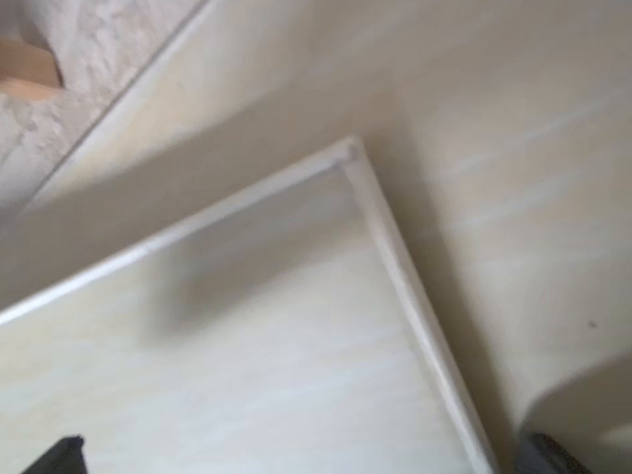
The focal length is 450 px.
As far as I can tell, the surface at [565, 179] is 86 millimeters from the camera.
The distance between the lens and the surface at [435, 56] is 90 millimeters.
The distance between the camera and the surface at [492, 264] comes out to 100 millimeters.
